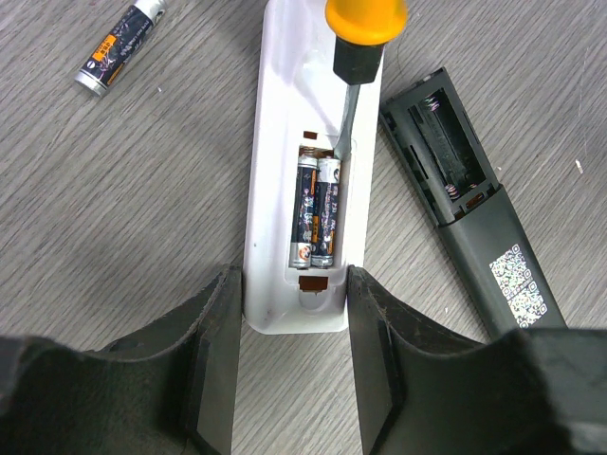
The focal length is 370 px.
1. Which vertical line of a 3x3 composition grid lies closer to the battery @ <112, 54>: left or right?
Left.
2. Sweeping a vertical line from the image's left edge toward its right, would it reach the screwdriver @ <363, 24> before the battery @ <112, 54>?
No.
